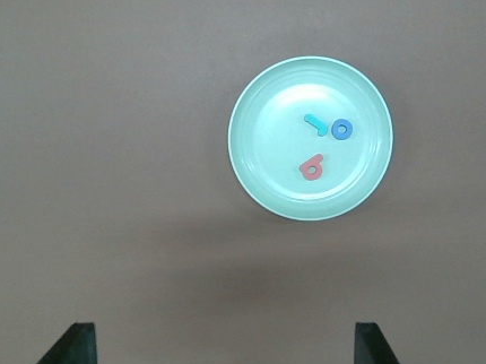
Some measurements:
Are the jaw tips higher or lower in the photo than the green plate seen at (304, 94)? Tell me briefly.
The jaw tips are lower in the photo.
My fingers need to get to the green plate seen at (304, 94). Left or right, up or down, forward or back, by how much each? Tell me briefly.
Approximately 7 centimetres right, 12 centimetres up and 38 centimetres forward.
